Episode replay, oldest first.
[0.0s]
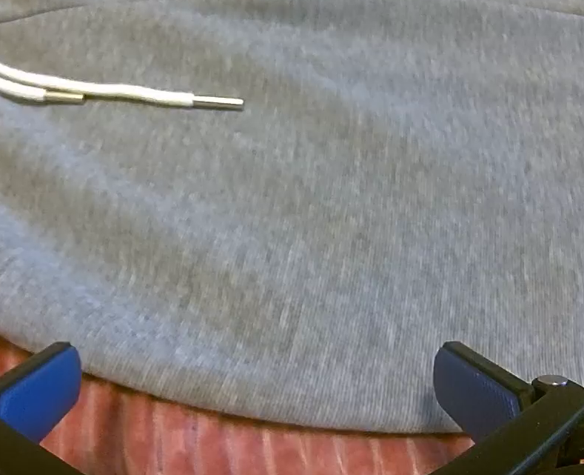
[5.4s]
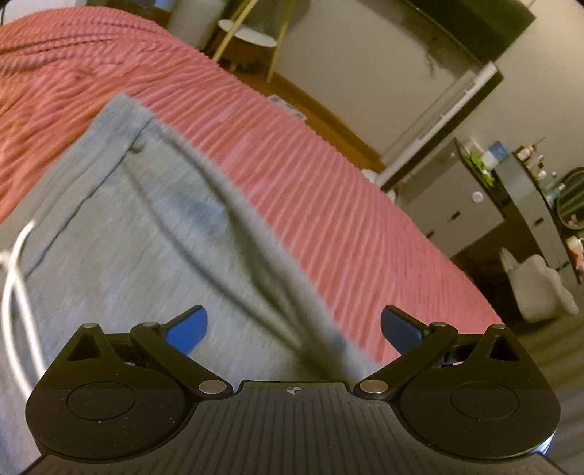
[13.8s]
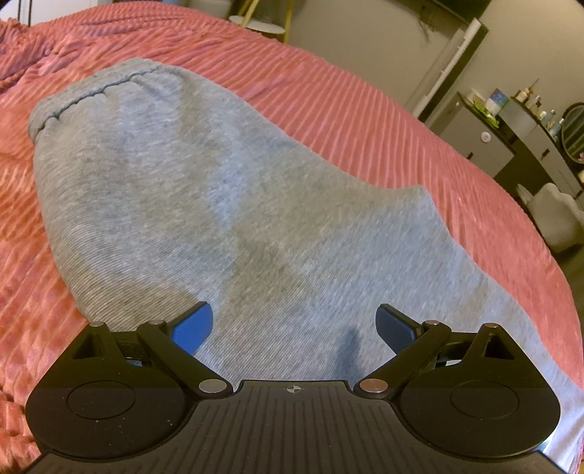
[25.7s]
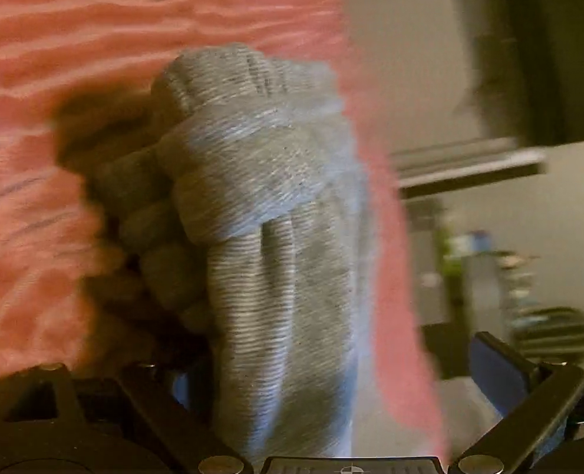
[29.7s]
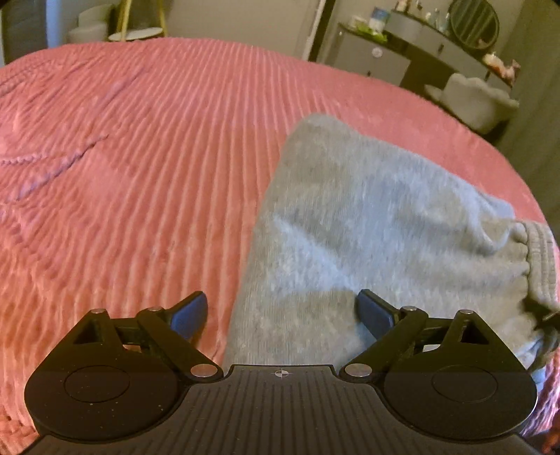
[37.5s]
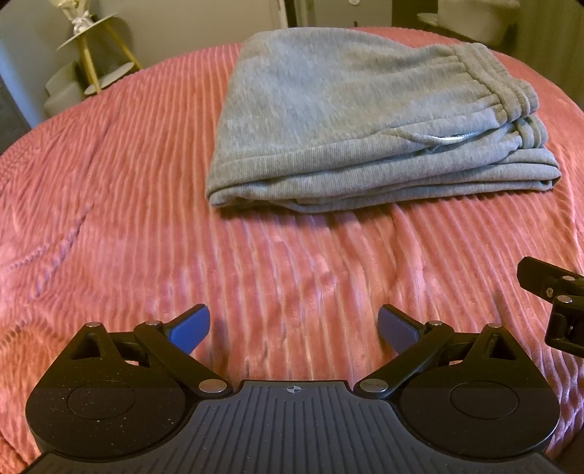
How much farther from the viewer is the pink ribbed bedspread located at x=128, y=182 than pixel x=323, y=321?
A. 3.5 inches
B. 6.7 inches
A
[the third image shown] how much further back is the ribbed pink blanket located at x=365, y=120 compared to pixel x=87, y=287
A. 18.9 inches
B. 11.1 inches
B
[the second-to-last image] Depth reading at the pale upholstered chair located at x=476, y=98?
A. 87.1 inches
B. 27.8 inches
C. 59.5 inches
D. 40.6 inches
D
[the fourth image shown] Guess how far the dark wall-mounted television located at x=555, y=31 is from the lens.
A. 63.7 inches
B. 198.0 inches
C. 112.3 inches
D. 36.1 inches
A
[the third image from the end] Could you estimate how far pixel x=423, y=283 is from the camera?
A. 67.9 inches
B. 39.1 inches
A
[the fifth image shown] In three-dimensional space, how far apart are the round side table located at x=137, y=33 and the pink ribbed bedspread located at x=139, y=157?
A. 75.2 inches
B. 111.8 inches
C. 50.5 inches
A
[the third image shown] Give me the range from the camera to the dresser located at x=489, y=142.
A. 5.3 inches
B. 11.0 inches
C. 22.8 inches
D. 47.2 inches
D
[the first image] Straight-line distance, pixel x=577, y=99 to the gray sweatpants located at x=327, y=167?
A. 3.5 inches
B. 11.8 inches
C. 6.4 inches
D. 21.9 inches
C
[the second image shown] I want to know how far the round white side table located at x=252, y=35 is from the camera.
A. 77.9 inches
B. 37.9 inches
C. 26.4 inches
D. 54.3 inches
D
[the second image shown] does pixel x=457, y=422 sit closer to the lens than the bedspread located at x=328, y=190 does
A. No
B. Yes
B
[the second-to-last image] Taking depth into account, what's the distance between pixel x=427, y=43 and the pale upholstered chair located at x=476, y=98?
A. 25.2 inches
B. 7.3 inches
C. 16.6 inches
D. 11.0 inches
C
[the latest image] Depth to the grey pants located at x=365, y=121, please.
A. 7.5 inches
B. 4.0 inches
A
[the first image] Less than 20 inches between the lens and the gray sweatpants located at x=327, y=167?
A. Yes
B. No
A
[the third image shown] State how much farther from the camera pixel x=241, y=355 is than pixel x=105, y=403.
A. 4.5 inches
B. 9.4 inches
A
